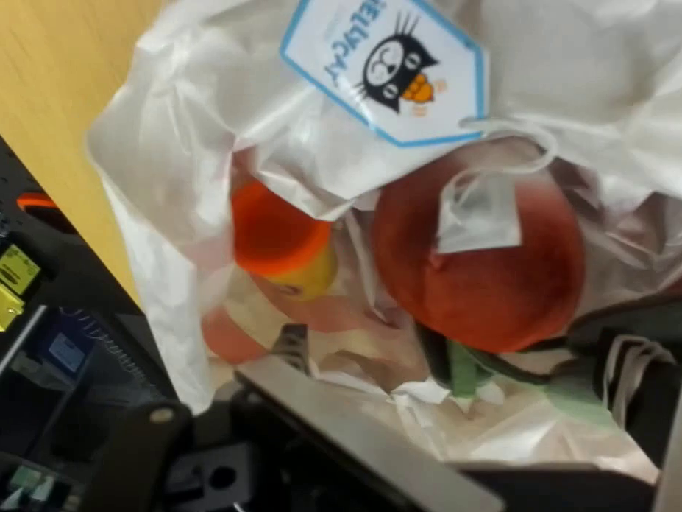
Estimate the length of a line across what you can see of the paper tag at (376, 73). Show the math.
True size ~ 4.3 cm
Opposite edges: (299, 73), (486, 73)
Apparent size = 486 - 299 = 187 px
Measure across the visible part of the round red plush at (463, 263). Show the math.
True size ~ 6.0 cm
Opposite edges: (394, 298), (571, 209)
Apparent size = sqrt((571 - 394)**2 + (298 - 209)**2) = 198 px
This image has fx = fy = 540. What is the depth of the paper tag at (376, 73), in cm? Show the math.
Depth = focal length * true size / apparent size = 540 * 4.3 / 187 = 12.4 cm
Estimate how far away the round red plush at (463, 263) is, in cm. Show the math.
Depth = focal length * true size / apparent size = 540 * 6.0 / 198 = 16.4 cm
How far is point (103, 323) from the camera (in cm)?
273.0
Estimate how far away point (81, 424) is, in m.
3.286
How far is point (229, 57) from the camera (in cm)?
14.8
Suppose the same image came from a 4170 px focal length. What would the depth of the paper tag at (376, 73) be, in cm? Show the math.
Depth = focal length * true size / apparent size = 4170 * 4.3 / 187 = 95.9 cm
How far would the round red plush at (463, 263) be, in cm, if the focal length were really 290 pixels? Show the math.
Depth = focal length * true size / apparent size = 290 * 6.0 / 198 = 8.8 cm
